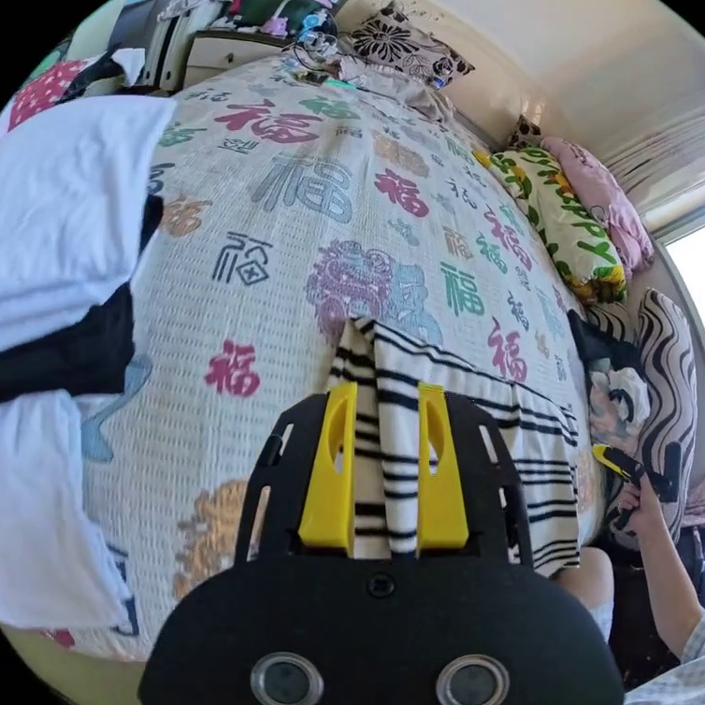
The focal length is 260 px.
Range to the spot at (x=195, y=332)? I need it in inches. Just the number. 8.8
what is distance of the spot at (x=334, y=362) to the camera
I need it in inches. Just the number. 10.5
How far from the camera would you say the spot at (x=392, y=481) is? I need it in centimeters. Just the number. 22.8
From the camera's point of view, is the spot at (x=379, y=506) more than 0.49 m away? no
